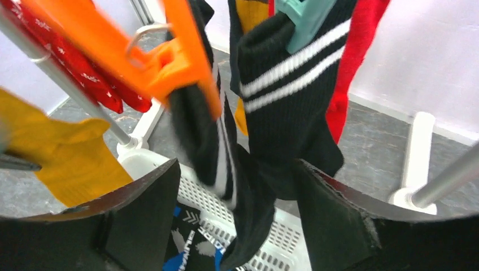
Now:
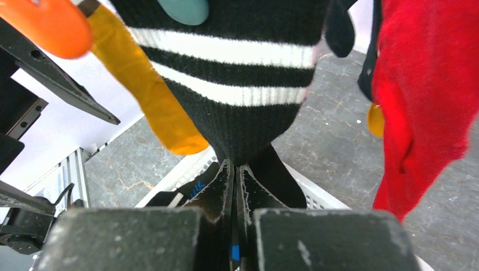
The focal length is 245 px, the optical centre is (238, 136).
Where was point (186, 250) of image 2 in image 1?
on the gripper
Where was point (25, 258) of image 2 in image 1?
out of view
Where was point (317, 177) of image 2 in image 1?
hidden
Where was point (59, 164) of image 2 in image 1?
out of view
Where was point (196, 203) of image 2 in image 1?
on the gripper
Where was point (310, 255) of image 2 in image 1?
on the gripper
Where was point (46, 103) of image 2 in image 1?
out of view
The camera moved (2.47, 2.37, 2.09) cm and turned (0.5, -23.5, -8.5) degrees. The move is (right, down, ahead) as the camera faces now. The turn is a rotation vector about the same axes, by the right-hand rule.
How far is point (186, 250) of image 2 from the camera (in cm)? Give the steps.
Match in image 1: it moves with the camera, so can't triangulate
Depth ≈ 3.1 cm
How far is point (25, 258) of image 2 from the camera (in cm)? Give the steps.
Match in image 1: out of view, so can't triangulate
Depth ≈ 54.4 cm
